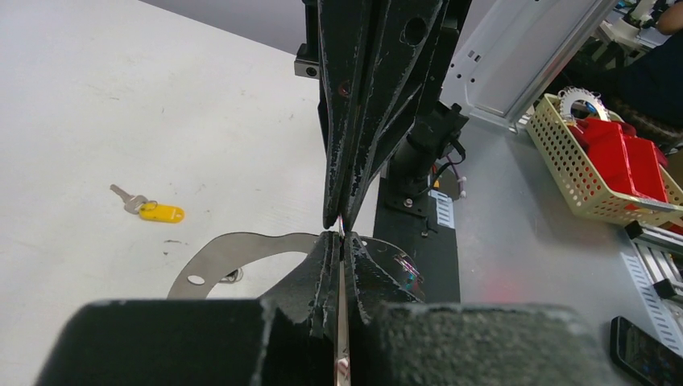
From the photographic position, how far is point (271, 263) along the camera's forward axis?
0.414 metres

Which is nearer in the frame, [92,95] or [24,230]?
[24,230]

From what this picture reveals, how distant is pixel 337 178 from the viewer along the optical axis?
142 mm

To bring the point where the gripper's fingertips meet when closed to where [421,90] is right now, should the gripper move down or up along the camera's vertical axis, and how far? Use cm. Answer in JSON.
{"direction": "up", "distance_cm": 7.1}

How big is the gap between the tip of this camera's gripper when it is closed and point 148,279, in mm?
299

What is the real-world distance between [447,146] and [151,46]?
53.2 centimetres

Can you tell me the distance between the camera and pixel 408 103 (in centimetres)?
17.3

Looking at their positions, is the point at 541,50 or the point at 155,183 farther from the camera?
the point at 541,50

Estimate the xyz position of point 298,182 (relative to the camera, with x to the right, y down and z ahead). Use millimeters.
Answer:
(-68, -21, 505)

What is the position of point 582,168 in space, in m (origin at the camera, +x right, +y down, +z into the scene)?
(0.467, -0.057, 0.680)

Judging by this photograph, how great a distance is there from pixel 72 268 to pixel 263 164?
25.4 centimetres

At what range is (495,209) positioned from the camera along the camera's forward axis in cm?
61.4

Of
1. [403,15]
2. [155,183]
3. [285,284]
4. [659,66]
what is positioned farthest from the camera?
[659,66]

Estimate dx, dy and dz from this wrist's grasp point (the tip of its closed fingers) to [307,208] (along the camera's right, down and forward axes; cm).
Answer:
(-5.1, -0.3, 33.1)

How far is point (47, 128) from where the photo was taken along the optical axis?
17.24 inches

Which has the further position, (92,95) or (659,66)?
(659,66)

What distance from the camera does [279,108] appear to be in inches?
23.59

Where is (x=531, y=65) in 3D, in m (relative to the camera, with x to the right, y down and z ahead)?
(0.404, -0.286, 0.750)

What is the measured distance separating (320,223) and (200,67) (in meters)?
0.367

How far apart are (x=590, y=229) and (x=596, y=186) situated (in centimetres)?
8.2

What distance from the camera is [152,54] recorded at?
59.1 centimetres

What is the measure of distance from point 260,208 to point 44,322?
0.238 m

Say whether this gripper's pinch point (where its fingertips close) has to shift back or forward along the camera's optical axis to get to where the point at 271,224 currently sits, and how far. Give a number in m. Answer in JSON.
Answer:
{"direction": "forward", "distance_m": 0.298}

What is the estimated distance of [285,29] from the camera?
2.446ft

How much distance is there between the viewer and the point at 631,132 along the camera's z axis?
0.766 meters

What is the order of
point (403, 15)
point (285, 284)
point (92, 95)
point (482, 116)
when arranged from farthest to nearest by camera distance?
point (482, 116) → point (92, 95) → point (403, 15) → point (285, 284)

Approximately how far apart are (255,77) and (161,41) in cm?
17.9
